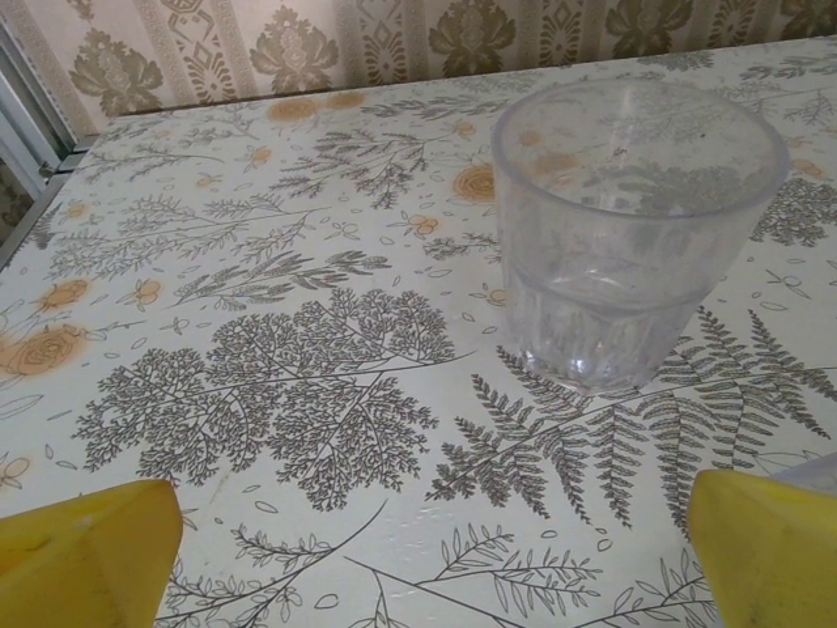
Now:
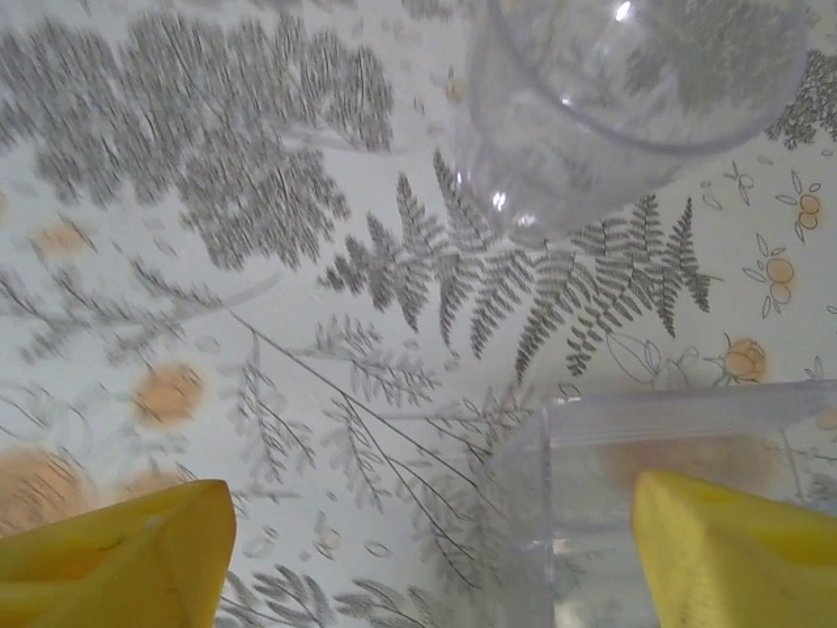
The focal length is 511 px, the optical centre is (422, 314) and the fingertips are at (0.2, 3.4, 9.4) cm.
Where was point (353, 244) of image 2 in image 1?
[450, 447]
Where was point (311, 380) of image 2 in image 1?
[451, 609]
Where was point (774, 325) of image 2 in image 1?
out of view
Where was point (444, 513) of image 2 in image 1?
out of view
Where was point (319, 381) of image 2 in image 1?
[461, 608]
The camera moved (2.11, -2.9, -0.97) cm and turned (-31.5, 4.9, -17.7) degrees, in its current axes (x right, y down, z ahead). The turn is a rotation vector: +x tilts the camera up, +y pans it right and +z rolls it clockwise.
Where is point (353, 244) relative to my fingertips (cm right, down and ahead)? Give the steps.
Match in image 1: (450, 447)
Lens distortion: small
Corrected for the turn = (450, 447) rotated by (31.5, -4.9, 17.7) degrees = (408, 158)
Disparity in y = 158 − 244 = -86 px
Pixels from centre = 158 − 314 = -156 px
Depth = (focal length × move down − pixels from centre × move ahead) / disparity = (511 × (-2.9) − (-156) × (-0.97)) / (-86) = (-1481.9 − 151.32) / (-86) = -1633.22 / (-86) = 19.0 cm
Right of the camera = (x − centre x) × depth / focal length = (353 − 422) × 19.0 / 511 = -2.6 cm
Down from the camera = (y − centre y) × depth / focal length = (244 − 314) × 19.0 / 511 = -2.6 cm
From the fingertips = (right, down, depth) − fingertips = (-2.6, -2.6, 19.0) − (0.2, 3.4, 9.4) = (-2.8, -6.0, 9.6) cm
Between the fingers? no
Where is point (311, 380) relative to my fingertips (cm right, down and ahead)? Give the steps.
Match in image 1: (451, 609)
Lens distortion: small
Corrected for the turn = (451, 609) rotated by (31.5, -4.9, 17.7) degrees = (367, 294)
Disparity in y = 294 − 380 = -86 px
Pixels from centre = 294 − 314 = -20 px
Depth = (focal length × move down − pixels from centre × move ahead) / disparity = (511 × (-2.9) − (-20) × (-0.97)) / (-86) = (-1481.9 − 19.4) / (-86) = -1501.3 / (-86) = 17.5 cm
Right of the camera = (x − centre x) × depth / focal length = (311 − 422) × 17.5 / 511 = -3.8 cm
Down from the camera = (y − centre y) × depth / focal length = (380 − 314) × 17.5 / 511 = 2.3 cm
From the fingertips = (right, down, depth) − fingertips = (-3.8, 2.3, 17.5) − (0.2, 3.4, 9.4) = (-4.0, -1.1, 8.1) cm
Between the fingers? no
